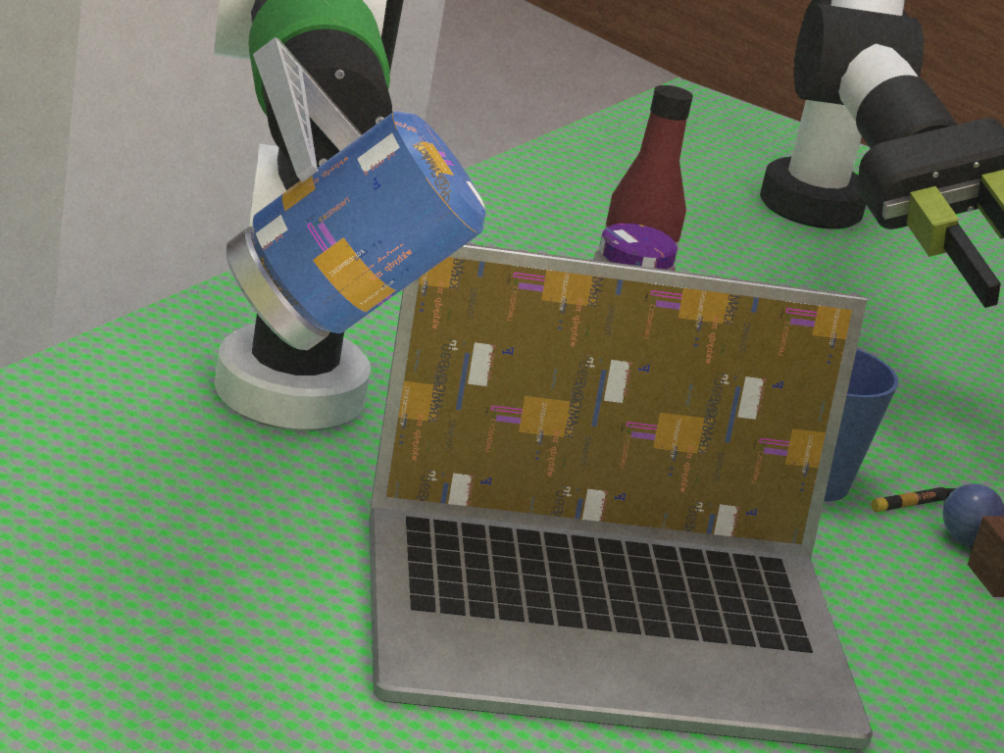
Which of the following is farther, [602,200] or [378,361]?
[602,200]

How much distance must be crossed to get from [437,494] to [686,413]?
0.18 m

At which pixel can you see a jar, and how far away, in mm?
[356, 231], 970 mm

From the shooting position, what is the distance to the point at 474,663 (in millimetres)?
1314

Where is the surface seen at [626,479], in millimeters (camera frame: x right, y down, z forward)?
(85, 71, 1467)

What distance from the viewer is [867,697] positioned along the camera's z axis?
4.520 feet

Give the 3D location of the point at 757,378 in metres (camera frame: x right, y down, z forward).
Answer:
(0.173, 0.002, 1.454)

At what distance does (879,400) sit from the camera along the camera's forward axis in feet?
5.10

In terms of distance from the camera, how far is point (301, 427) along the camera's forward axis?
5.084 feet

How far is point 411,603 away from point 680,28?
3580 millimetres

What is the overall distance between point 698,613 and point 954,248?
38.5cm

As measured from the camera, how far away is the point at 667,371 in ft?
4.74

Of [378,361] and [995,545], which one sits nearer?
[995,545]

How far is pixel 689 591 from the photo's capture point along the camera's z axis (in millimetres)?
1431

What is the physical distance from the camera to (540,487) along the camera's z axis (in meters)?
1.46

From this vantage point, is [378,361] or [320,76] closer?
[320,76]

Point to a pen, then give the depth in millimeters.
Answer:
(911, 499), 1609 millimeters

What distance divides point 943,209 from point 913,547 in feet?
0.85

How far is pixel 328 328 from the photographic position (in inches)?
39.21
